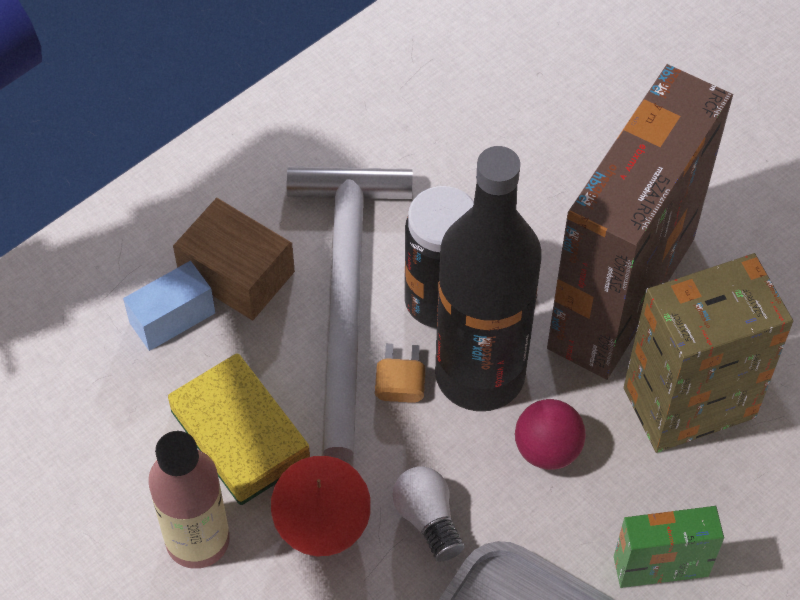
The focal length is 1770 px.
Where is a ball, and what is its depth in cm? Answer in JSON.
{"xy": [550, 434], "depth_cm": 139.6}
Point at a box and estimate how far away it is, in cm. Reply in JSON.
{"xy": [668, 546], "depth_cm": 132.5}
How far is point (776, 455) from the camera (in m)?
1.447
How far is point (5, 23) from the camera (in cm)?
118.5
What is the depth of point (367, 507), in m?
1.370
